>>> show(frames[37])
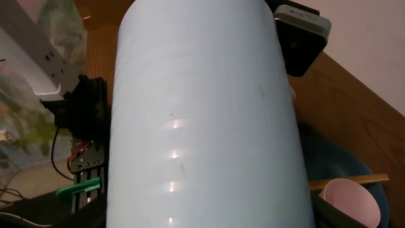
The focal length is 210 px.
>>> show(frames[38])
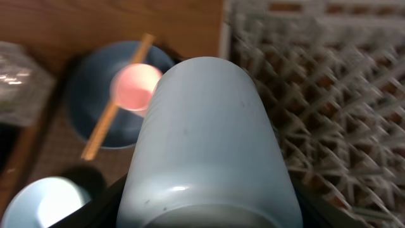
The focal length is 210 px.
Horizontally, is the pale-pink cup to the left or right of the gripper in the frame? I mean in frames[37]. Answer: Right.
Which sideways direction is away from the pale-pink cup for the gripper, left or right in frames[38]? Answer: Right.
